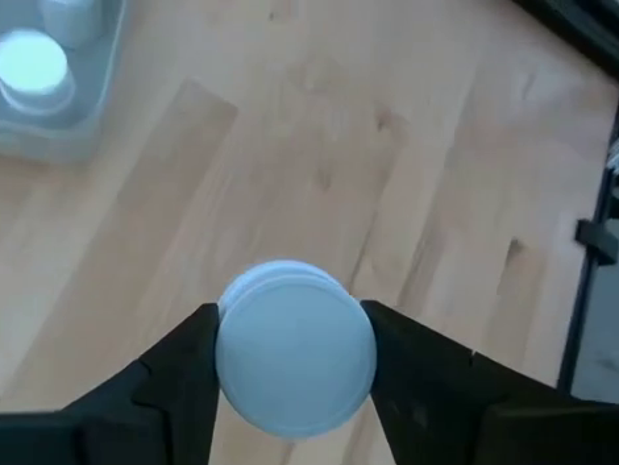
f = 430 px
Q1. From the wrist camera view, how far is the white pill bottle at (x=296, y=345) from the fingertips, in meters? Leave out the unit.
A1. 0.020

